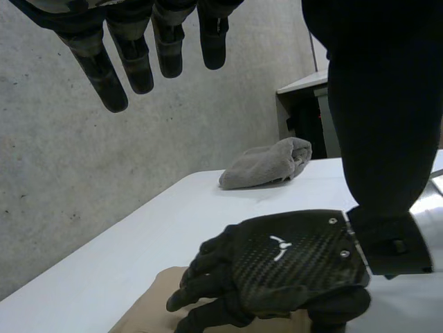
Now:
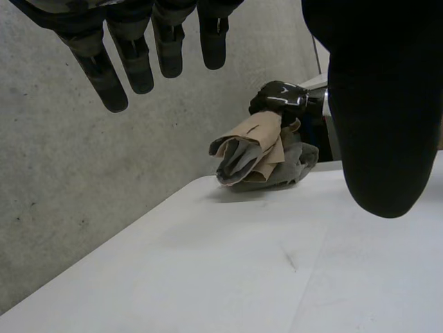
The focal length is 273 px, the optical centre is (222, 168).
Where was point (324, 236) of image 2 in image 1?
hidden
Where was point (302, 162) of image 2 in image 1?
[295, 158]
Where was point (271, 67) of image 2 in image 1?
[268, 63]
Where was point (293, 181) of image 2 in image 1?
[288, 178]
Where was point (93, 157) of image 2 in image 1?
[85, 150]
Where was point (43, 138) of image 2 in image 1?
[34, 129]
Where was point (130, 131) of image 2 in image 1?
[124, 124]
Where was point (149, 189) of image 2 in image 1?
[143, 183]
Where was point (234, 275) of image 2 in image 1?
hidden
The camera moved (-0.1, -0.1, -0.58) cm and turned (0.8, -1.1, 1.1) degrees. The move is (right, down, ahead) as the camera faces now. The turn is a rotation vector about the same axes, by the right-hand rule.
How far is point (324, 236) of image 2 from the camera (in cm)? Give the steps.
Match in image 1: hidden, so can't triangulate
Depth by eye ≈ 43.4 cm
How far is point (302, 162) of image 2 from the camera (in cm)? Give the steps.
Match in image 1: (295, 158)
Lens distortion: small
With the camera's turn undone = (295, 158) rotated by (-0.8, 1.1, -1.1) degrees = (300, 160)
Shift in x = 300 - 302 = -2 px, too small to triangulate
Depth by eye ≈ 67.0 cm
